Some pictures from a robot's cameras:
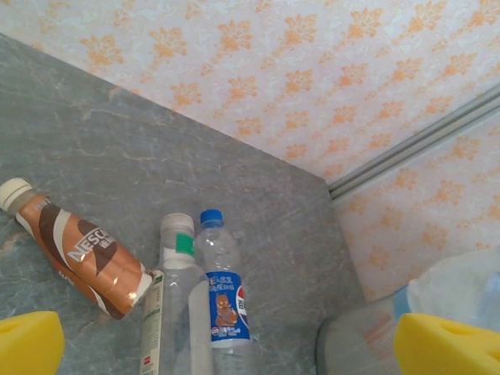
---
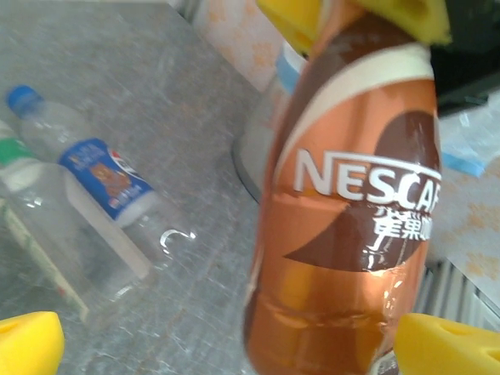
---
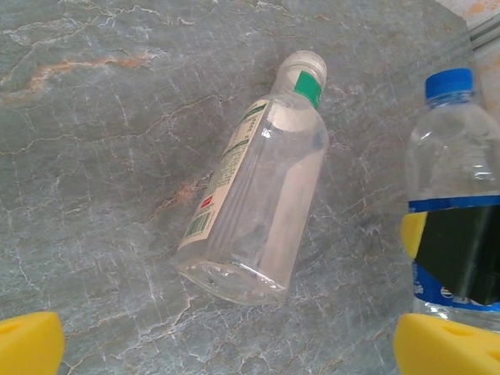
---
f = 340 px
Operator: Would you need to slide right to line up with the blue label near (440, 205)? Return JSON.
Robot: {"estimate": true}
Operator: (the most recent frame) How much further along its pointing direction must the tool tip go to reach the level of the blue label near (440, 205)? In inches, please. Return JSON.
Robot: {"estimate_in": 5.3}
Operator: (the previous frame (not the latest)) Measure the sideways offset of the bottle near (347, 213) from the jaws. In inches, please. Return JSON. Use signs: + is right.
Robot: {"right_in": 1.3}
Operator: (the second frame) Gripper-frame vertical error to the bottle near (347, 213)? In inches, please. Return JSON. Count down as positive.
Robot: {"down_in": -1.1}
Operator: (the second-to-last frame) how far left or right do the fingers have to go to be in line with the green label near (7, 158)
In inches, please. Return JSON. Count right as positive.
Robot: {"right_in": -7.1}
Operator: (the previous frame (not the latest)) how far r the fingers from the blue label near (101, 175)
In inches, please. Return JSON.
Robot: {"estimate_in": 9.4}
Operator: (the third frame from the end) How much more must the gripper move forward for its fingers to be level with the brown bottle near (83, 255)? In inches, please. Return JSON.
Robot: {"estimate_in": 6.8}
